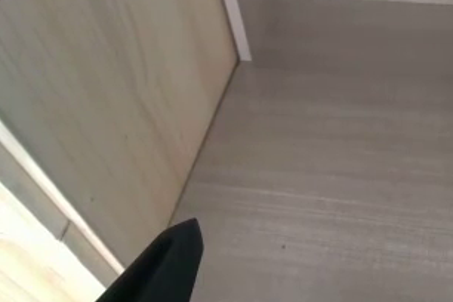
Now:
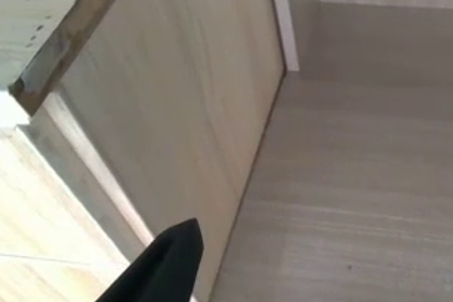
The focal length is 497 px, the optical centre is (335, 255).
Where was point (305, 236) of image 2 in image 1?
[244, 217]
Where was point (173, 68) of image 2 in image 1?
[95, 49]
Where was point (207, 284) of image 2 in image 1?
hidden
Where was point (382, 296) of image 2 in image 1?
[313, 274]
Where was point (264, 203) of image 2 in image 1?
[207, 186]
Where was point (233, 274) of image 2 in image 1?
hidden
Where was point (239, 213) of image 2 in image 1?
[182, 196]
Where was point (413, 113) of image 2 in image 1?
[359, 101]
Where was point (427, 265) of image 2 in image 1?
[358, 245]
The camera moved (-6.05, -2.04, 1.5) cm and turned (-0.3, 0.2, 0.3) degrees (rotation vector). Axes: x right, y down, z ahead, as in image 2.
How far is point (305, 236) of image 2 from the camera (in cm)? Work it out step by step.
Same point in image 1: (244, 217)
Lens distortion: small
Corrected for the turn = (244, 217) rotated by (0.3, -0.2, -0.3) degrees = (242, 215)
Disparity in x = 242 - 305 = -63 px
Pixels from centre = 242 - 335 = -93 px
Depth = (focal length * move right - pixels from centre * move ahead) / disparity = (497 * (-6.05) - (-93) * 1.5) / (-63) = (-3006.85 - (-139.5)) / (-63) = -2867.35 / (-63) = 45.5 cm
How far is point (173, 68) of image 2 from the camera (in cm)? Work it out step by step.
Same point in image 1: (95, 49)
Lens distortion: small
Corrected for the turn = (95, 49) rotated by (0.3, -0.2, -0.3) degrees = (91, 47)
Disparity in x = 91 - 173 = -82 px
Pixels from centre = 91 - 335 = -244 px
Depth = (focal length * move right - pixels from centre * move ahead) / disparity = (497 * (-6.05) - (-244) * 1.5) / (-82) = (-3006.85 - (-366)) / (-82) = -2640.85 / (-82) = 32.2 cm
